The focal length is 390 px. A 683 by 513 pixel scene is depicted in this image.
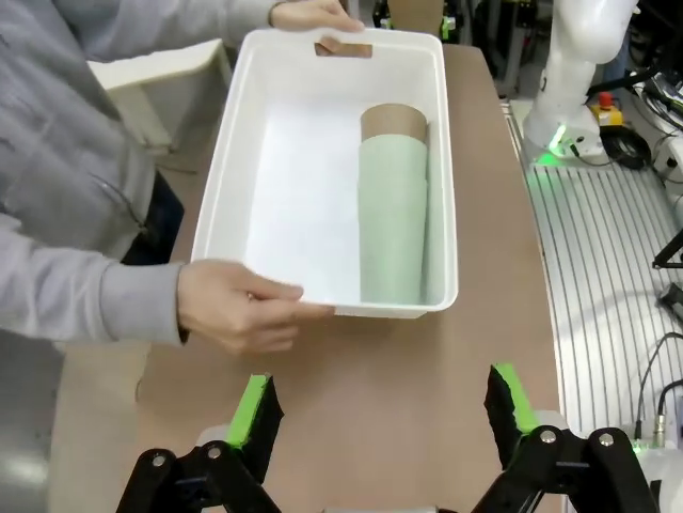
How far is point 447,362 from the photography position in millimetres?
489

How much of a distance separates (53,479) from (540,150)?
225.3cm

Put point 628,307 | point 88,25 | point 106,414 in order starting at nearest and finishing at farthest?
point 88,25 → point 628,307 → point 106,414

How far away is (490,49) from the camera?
2010 mm

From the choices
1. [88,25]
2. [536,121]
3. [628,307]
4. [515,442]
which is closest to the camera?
[515,442]

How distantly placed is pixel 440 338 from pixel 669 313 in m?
0.56

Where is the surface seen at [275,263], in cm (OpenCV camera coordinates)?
(-8.5, 0.0, 48.9)

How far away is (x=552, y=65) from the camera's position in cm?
67.3

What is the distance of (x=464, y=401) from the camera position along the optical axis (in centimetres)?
46.1

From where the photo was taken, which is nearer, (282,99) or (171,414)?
(171,414)

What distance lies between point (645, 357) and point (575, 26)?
636 mm

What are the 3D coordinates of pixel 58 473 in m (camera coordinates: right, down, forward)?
(-1.309, 0.968, 1.244)

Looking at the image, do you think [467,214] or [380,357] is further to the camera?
[467,214]

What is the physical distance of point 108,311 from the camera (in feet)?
1.01

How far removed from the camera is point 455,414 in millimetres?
456

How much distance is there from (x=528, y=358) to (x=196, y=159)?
201.5 centimetres

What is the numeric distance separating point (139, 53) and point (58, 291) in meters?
0.39

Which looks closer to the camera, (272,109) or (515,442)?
(515,442)

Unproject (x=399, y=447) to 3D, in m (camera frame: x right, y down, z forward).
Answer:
(0.071, 0.229, 0.443)

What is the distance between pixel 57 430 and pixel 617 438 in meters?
2.04

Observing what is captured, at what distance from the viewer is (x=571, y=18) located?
1.698 feet

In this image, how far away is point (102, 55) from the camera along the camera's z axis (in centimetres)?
45.4

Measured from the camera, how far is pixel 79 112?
0.44 metres
